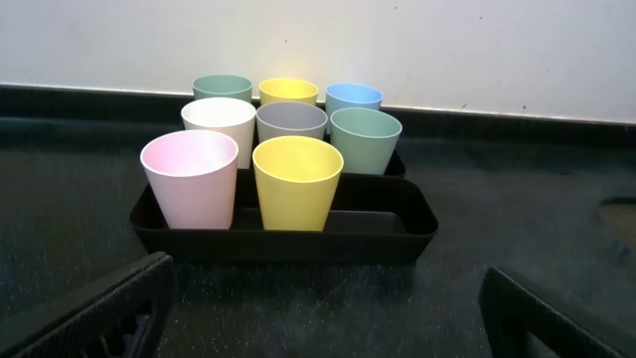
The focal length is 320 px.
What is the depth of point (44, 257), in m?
0.270
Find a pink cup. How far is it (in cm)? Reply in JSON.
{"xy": [189, 158], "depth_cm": 28.7}
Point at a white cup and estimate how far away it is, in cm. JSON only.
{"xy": [222, 114], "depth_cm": 35.3}
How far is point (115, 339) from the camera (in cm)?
8.3
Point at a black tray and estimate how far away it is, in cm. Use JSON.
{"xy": [361, 235], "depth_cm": 26.4}
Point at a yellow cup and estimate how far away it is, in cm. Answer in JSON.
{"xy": [299, 162], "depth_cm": 30.0}
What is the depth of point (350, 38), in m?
0.434
